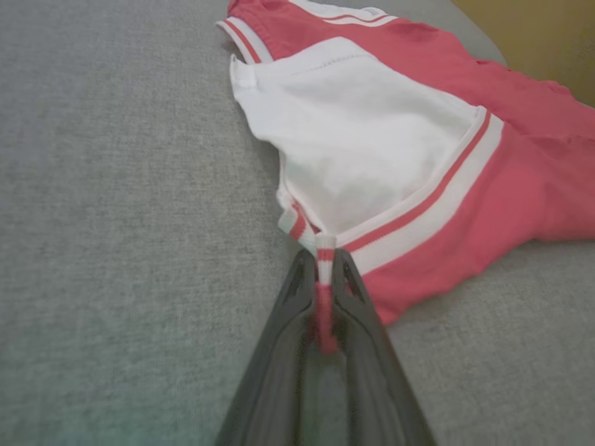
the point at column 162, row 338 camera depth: 84 millimetres
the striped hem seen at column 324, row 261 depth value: 94 millimetres
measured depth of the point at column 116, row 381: 76 millimetres
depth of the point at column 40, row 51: 142 millimetres
